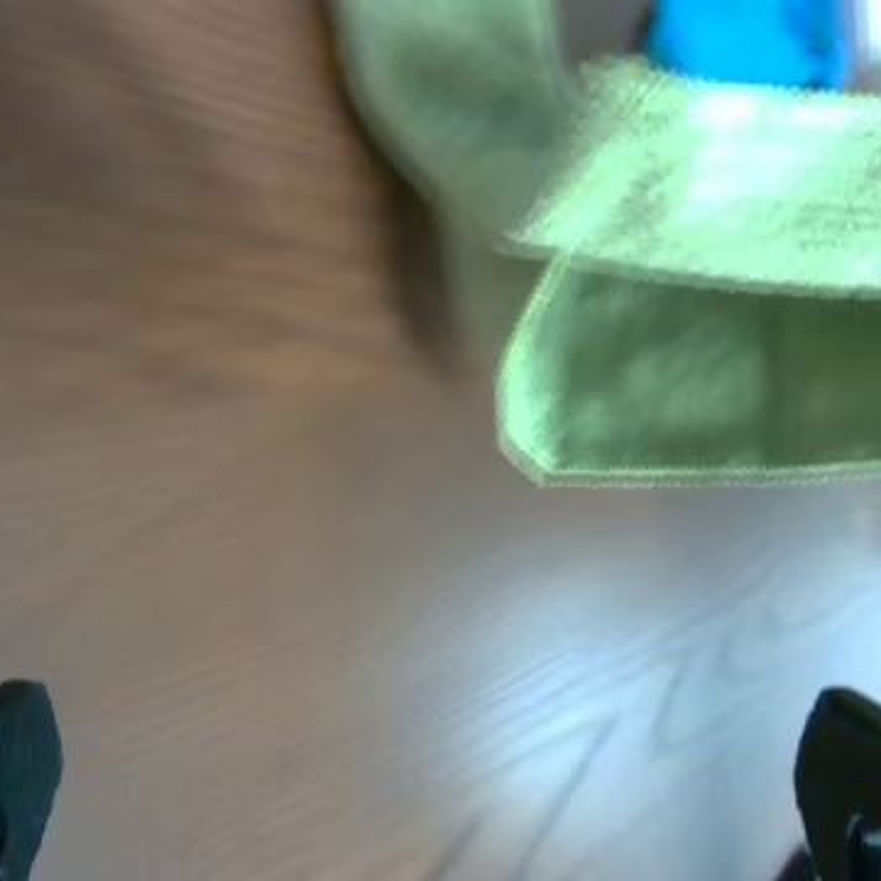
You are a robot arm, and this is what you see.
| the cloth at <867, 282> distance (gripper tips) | 14.7 centimetres |
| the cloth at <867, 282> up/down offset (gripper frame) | up by 2.7 centimetres |
